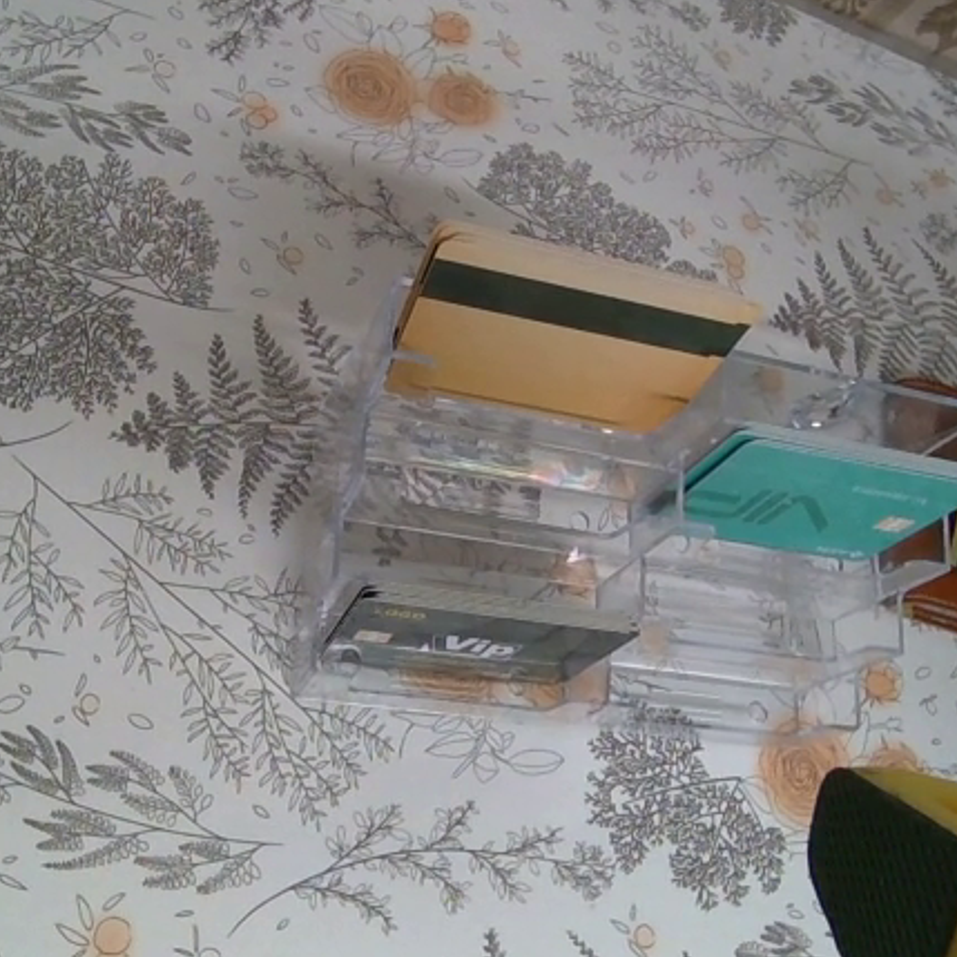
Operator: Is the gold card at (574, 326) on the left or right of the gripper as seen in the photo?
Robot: right
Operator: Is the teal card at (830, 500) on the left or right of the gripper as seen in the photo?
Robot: right
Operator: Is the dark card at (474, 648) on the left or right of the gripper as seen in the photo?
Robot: right
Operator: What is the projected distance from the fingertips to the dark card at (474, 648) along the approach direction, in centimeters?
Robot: 15.8 centimeters
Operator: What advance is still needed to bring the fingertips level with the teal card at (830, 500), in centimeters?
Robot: 17.1 centimeters
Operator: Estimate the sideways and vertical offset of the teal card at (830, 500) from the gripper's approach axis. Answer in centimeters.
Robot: 14.1 centimeters to the right, then 4.7 centimeters down
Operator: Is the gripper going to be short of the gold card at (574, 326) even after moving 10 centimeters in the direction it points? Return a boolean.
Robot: true
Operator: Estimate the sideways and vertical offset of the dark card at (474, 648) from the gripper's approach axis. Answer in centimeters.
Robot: 3.1 centimeters to the right, then 9.2 centimeters down
